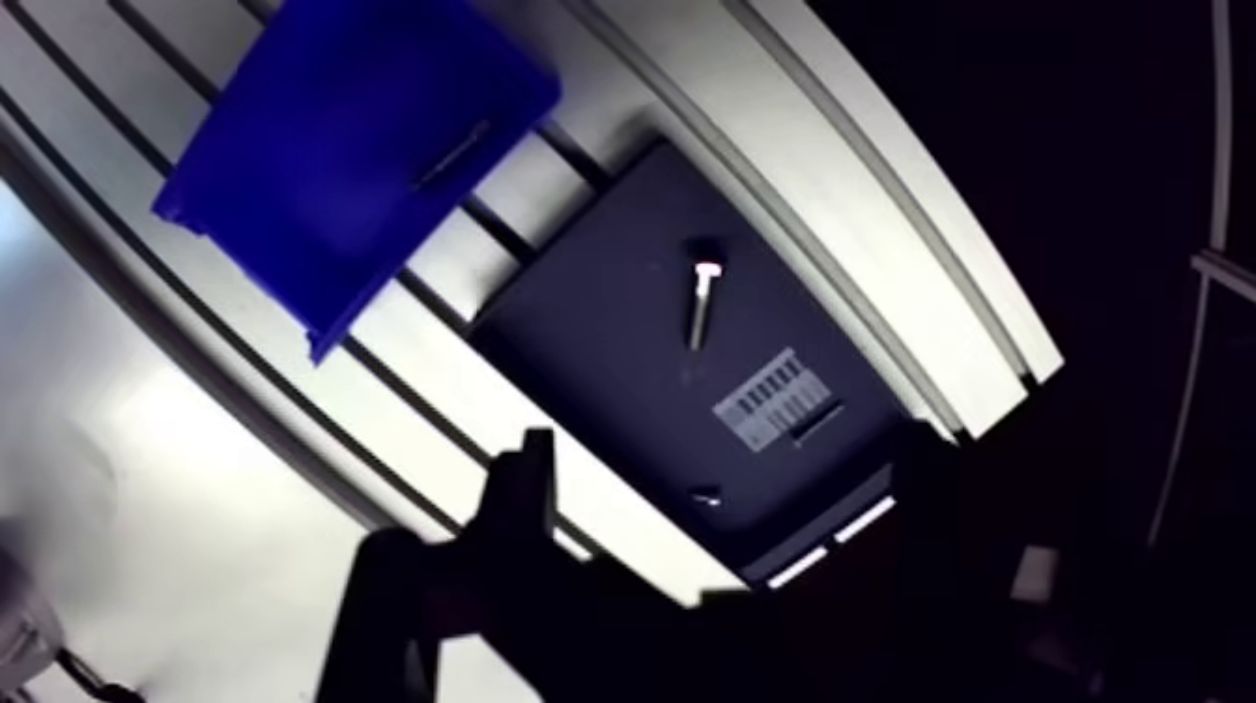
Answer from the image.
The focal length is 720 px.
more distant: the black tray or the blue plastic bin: The black tray.
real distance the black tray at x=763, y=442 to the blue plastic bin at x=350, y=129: 26 cm.
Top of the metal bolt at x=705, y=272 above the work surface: 2 cm.
